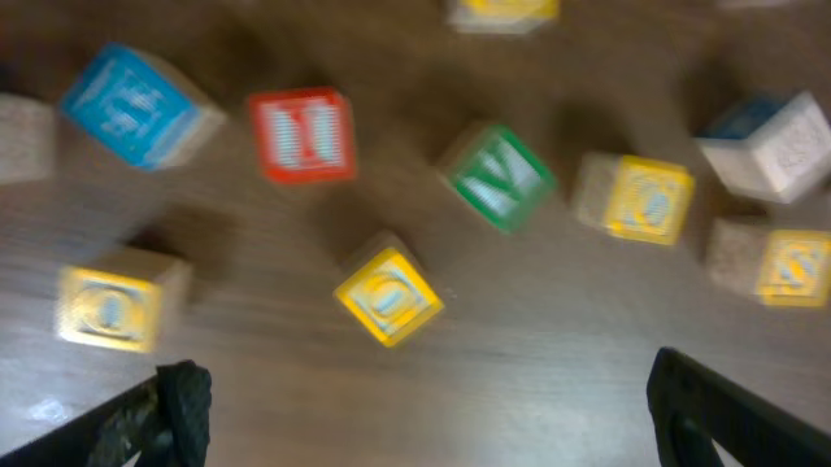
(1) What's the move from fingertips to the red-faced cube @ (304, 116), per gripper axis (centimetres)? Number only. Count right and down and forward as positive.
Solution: -3.9, -4.4, 8.2
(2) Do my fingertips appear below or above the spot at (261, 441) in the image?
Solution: above
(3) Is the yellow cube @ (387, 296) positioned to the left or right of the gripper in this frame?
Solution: left
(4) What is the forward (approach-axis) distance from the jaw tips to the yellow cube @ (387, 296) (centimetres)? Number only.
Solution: 6.9
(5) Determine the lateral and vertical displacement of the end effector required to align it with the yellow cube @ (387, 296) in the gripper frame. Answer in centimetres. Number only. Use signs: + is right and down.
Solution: -1.0, 2.4
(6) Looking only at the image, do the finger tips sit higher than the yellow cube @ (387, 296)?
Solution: no
